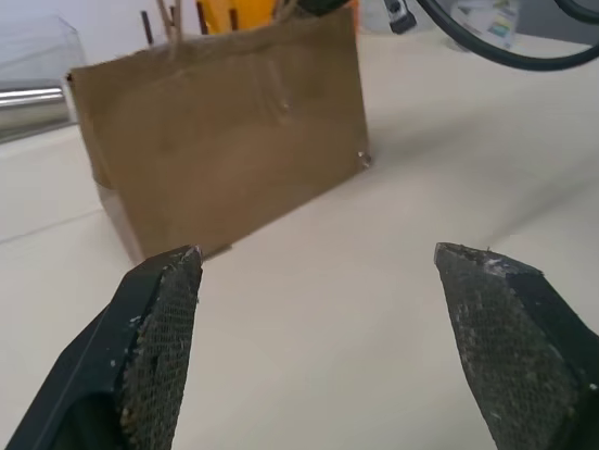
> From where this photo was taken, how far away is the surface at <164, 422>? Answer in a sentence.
The depth is 71 millimeters.
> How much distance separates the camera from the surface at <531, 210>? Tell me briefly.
Close to 282 millimeters.
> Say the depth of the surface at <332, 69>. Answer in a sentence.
The surface at <332, 69> sits about 299 millimeters away.
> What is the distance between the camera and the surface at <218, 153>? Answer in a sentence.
I'd estimate 258 millimeters.
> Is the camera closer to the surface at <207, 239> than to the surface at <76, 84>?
no
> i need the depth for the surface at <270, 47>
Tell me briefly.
Approximately 266 millimeters.
